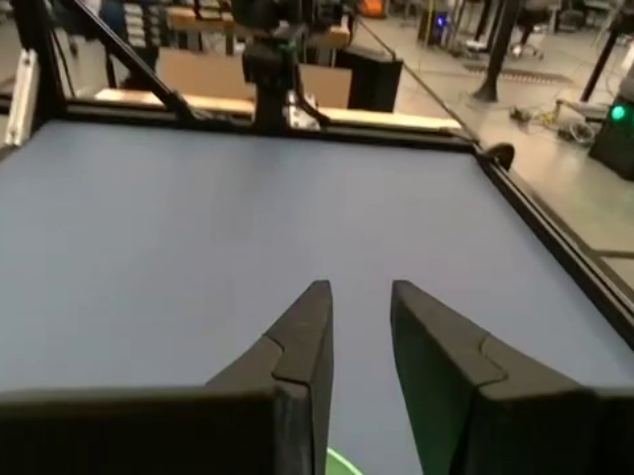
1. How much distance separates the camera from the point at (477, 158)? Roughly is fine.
0.75 m
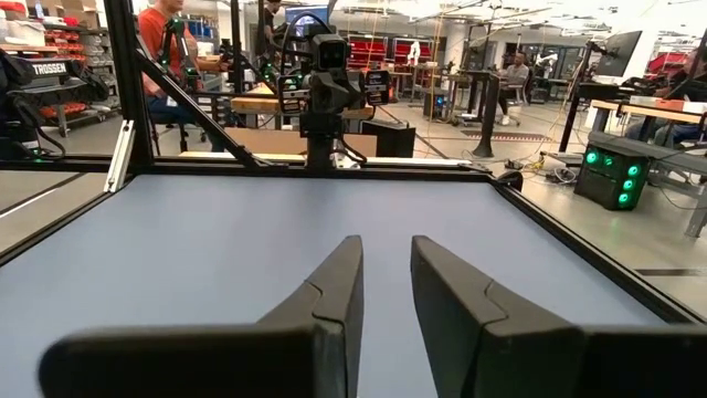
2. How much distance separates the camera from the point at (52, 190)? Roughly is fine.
0.61 m
